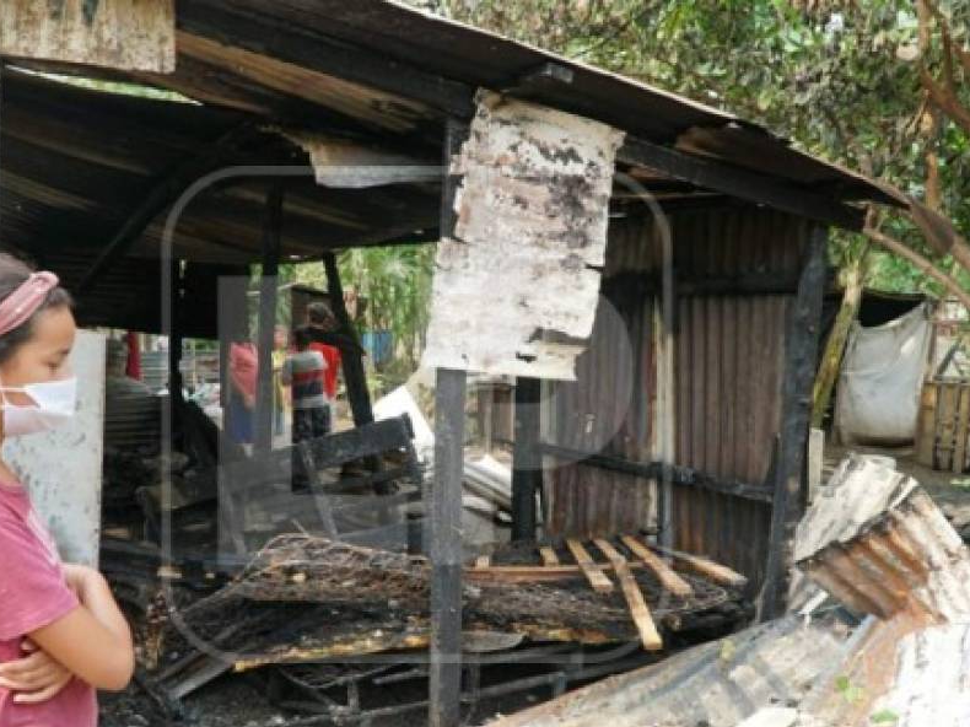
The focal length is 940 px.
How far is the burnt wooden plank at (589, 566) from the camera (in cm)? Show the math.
Edge pixels: (569, 539), (607, 592)
Physical size ≈ 35.1 cm
Size in the image = √((607 − 569)² + (592 − 539)²) = 65 px
Distance from the camera = focal length × physical size ÷ size in the image = 940 × 35.1 ÷ 65 = 507.6 cm
